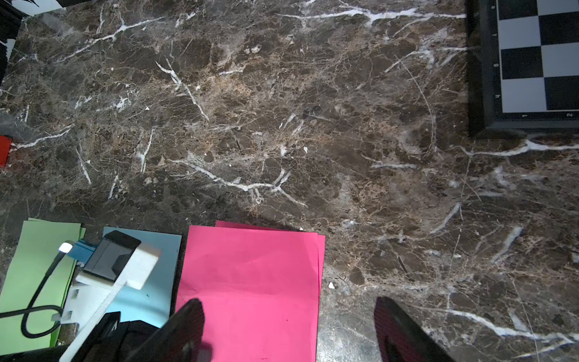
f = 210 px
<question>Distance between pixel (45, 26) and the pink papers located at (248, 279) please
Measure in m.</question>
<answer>0.728</answer>
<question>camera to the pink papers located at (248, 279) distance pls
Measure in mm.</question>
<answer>221</answer>
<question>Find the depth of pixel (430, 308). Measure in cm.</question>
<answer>21.6</answer>
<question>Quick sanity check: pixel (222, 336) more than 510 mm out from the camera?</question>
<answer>No</answer>
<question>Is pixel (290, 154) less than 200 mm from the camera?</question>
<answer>No</answer>
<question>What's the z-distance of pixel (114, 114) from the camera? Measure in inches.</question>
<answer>14.9</answer>
